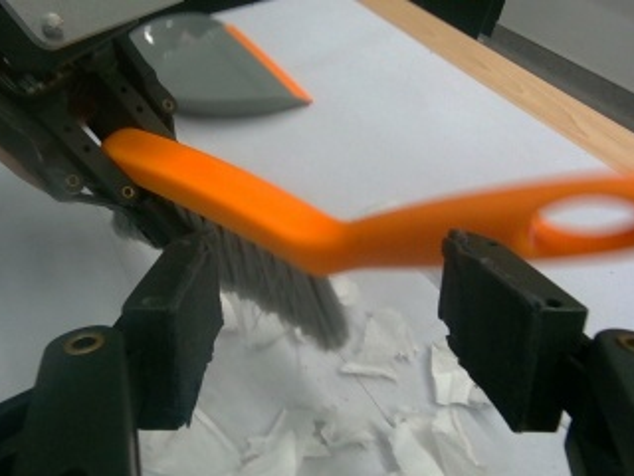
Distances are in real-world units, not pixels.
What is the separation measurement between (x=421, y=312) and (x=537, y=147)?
8.44 inches

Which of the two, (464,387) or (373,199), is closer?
(464,387)

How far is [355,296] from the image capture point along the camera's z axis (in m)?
0.28

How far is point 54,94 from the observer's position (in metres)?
0.16

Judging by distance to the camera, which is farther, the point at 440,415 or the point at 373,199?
the point at 373,199

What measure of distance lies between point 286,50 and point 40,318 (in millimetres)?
362

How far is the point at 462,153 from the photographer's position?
0.39 metres

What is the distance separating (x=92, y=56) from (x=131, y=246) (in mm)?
156

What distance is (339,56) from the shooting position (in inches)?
18.65

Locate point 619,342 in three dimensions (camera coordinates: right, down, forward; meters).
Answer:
(0.046, 0.016, 0.067)

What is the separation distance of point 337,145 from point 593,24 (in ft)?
5.27

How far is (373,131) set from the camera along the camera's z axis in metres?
0.40

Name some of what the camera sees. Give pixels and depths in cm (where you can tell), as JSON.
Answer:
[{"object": "scraps", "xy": [415, 445], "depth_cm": 22.8}, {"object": "brush handle", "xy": [468, 217], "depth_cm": 13.5}, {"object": "bristles", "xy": [280, 284]}]

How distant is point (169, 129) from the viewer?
21.7cm

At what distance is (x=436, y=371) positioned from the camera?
0.25 m

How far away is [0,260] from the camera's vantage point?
0.29m

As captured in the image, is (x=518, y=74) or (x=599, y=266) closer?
(x=599, y=266)

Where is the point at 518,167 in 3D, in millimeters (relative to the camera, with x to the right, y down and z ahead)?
(171, -60, 377)
